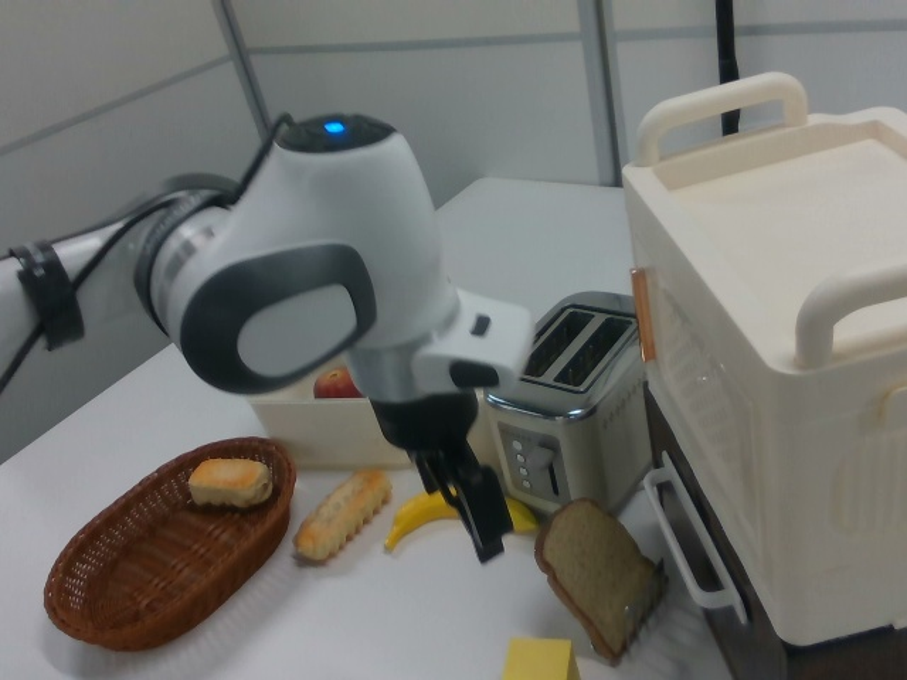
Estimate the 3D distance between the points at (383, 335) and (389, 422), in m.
0.087
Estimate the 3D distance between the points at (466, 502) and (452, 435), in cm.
4.7
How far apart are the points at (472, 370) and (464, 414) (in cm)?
6.5
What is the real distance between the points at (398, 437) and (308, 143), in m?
0.220
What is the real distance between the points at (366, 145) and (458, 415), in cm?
20.8
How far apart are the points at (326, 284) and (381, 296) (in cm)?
5.0
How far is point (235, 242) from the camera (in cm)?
47.6
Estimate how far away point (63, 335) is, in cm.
54.0
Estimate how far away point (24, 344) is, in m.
0.525
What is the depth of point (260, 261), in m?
0.472
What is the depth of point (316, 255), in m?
0.482
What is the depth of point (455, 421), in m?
0.601
